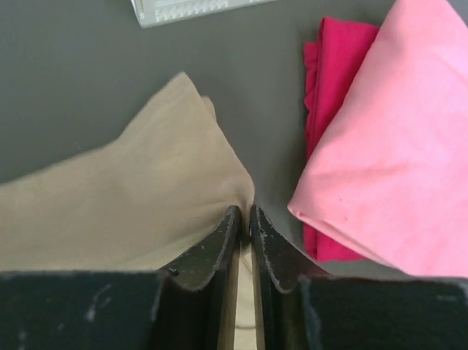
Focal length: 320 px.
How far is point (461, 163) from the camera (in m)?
0.239
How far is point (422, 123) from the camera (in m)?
0.233
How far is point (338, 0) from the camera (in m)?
0.296
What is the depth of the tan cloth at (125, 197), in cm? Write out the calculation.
Real span ≈ 17.0 cm
Endpoints: (10, 269), (224, 137)
Apparent span = sqrt((224 - 10)^2 + (269 - 137)^2) = 251 px
Depth = focal length * real span / apparent span = 320 * 17.0 / 251 = 21.7 cm
